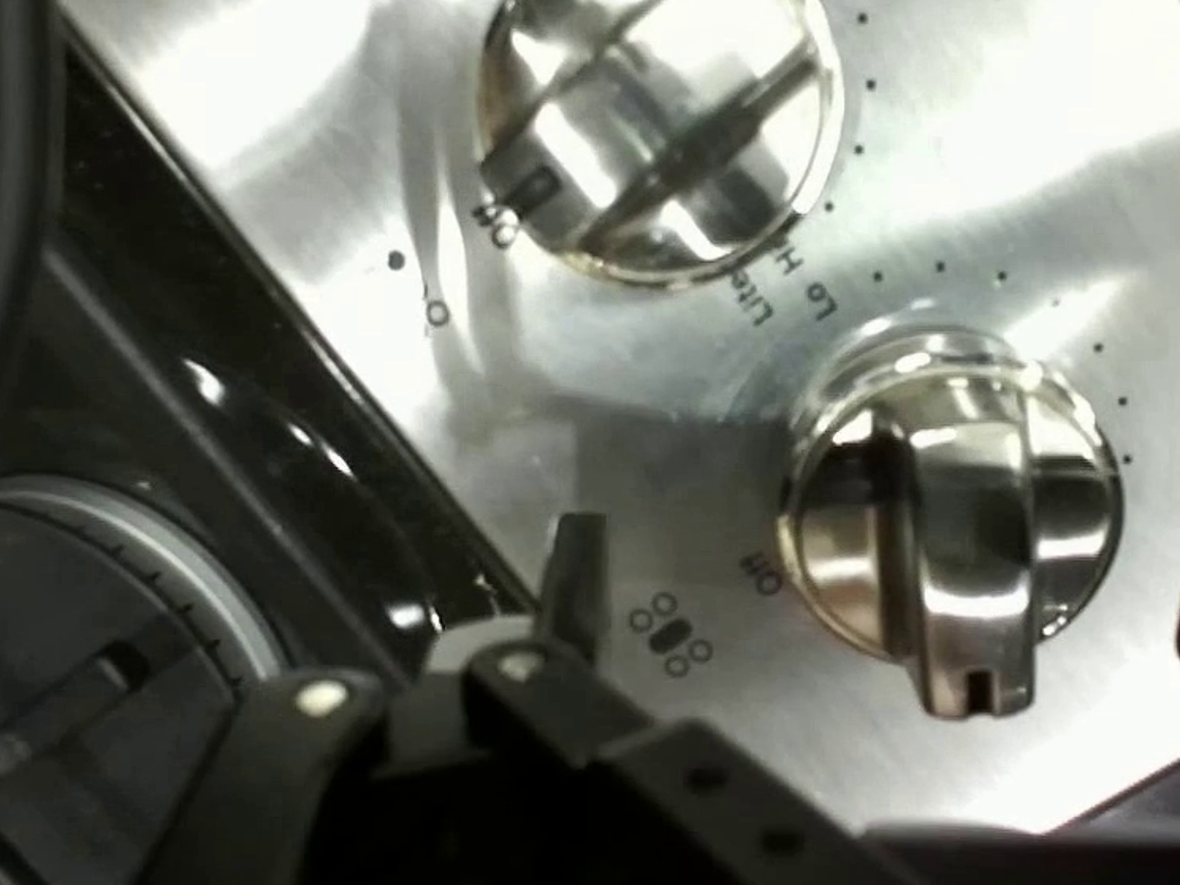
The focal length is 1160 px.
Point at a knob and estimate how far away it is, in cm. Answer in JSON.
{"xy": [662, 72], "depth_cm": 15.0}
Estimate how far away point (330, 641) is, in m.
0.197
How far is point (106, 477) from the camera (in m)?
0.270
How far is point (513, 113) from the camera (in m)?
0.161
